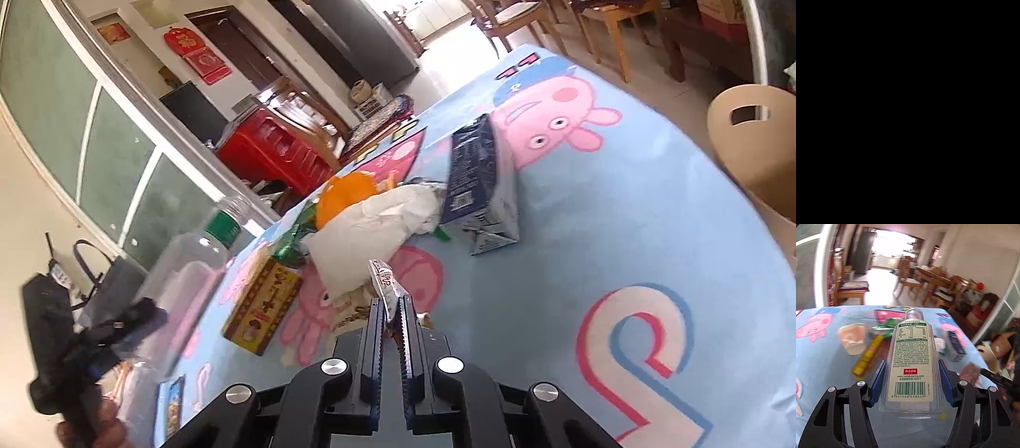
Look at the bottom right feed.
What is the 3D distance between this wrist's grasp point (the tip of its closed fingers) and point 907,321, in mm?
57

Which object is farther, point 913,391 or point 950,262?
point 950,262

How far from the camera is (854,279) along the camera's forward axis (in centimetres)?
273.9

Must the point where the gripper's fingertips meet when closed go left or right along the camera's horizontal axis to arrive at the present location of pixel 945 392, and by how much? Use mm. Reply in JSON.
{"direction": "right", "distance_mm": 28}

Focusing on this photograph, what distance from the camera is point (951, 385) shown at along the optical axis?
73mm

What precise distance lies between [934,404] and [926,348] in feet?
0.195

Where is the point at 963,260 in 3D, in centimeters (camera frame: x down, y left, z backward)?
(-205.5, -145.3, -202.5)

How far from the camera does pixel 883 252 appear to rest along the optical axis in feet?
13.157

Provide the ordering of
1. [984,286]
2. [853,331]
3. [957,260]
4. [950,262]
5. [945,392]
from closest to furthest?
[945,392] → [853,331] → [984,286] → [957,260] → [950,262]

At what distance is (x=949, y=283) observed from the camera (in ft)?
6.505

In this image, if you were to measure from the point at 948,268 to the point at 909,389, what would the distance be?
11.347 feet

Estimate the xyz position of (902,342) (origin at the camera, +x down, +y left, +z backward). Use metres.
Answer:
(0.007, 0.006, -0.121)

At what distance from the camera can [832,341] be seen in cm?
28.0

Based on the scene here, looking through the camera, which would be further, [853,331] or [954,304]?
[954,304]

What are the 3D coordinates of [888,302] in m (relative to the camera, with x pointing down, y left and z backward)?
(-0.679, 0.396, -2.085)

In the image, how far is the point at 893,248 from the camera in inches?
154.17

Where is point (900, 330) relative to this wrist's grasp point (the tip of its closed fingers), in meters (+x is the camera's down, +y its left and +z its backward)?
(-0.043, 0.014, -0.005)

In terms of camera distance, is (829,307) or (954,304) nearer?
(829,307)

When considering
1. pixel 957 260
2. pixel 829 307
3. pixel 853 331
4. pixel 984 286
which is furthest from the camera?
pixel 957 260

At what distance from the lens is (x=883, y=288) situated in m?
2.643

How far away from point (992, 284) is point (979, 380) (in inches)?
85.62

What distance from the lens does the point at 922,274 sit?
2325mm

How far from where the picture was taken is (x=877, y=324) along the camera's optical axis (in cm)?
40.0

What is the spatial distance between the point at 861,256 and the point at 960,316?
392.6 cm

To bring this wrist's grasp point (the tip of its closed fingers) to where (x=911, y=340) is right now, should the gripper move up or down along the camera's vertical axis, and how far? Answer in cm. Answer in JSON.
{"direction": "up", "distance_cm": 3.1}

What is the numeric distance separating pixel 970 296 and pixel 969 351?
1921 millimetres

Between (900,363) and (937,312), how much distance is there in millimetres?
598
